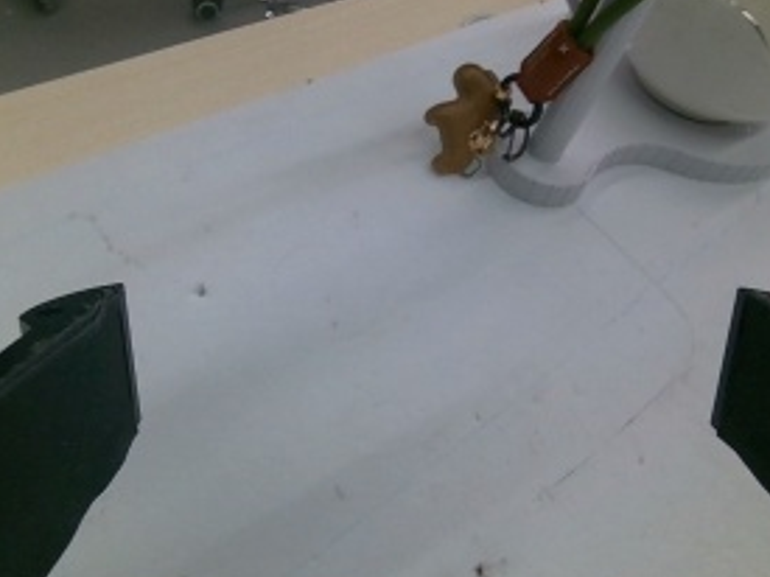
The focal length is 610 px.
1. Output the position of the small brown gingerbread-man charm relative to the camera: x, y, z in centimetres, axes x right, y down, z forward.
(5.2, -8.2, 31.1)
2. From the gripper camera's point of view, where exactly is the orange tag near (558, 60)? Please answer with x, y, z in centimetres using the axes x right, y down, z forward.
(8.7, -9.7, 27.0)
